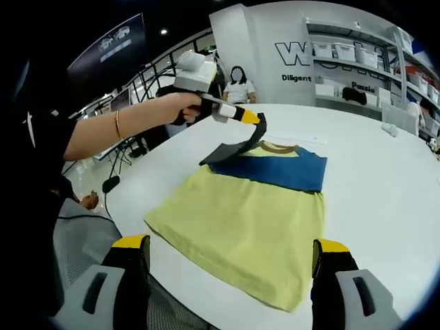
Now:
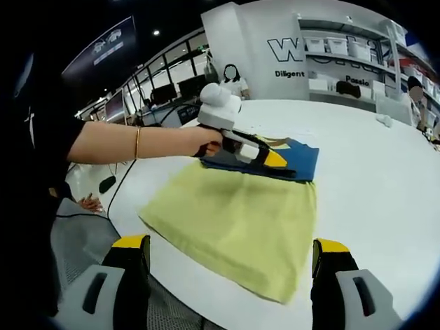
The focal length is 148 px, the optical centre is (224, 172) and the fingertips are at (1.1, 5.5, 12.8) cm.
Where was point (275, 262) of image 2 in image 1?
[282, 272]
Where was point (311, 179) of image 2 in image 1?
[320, 189]
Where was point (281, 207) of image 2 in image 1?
[289, 217]
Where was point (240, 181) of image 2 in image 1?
[249, 188]
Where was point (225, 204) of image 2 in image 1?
[233, 211]
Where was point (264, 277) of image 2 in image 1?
[272, 286]
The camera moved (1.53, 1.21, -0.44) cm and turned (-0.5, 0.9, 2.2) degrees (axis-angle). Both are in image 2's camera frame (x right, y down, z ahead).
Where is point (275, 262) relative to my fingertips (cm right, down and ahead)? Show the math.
Same point in image 1: (282, 272)
Lens distortion: too large to triangulate
Depth ~ 17.4 cm
Right of the camera ~ 7.1 cm
Down from the camera ~ 12.7 cm
From the fingertips = (right, down, depth) - fingertips = (7.1, 12.7, 17.4) - (1.1, 5.5, 12.8) = (6.0, 7.2, 4.6) cm
Would the fingertips close on that exact spot? no
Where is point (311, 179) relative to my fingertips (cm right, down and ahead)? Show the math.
Same point in image 1: (320, 189)
Lens distortion: too large to triangulate
Depth ~ 27.5 cm
Right of the camera ~ 18.3 cm
Down from the camera ~ 1.4 cm
From the fingertips = (right, down, depth) - fingertips = (18.3, 1.4, 27.5) - (1.1, 5.5, 12.8) = (17.2, -4.1, 14.7) cm
Would the fingertips close on that exact spot? no
